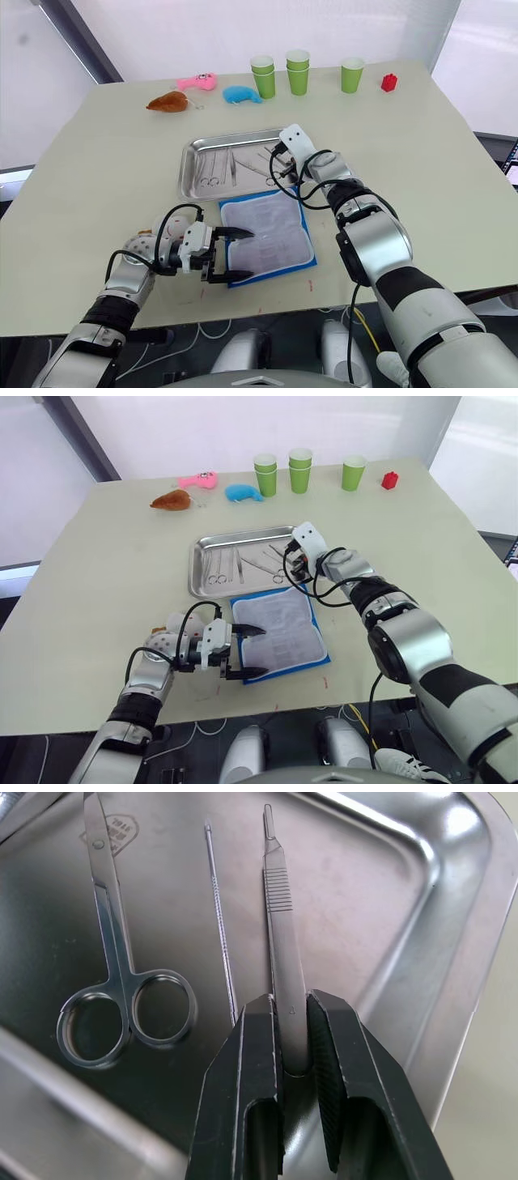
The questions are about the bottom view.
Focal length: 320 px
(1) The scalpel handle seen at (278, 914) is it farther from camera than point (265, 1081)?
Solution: yes
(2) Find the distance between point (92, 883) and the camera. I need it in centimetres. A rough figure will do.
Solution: I'd say 13 cm.
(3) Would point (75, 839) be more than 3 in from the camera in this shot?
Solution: yes
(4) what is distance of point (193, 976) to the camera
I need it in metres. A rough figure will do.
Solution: Around 0.11 m.
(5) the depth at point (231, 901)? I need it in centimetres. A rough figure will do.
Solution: Roughly 13 cm from the viewpoint.
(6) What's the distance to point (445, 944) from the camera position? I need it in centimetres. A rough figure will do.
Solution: About 11 cm.
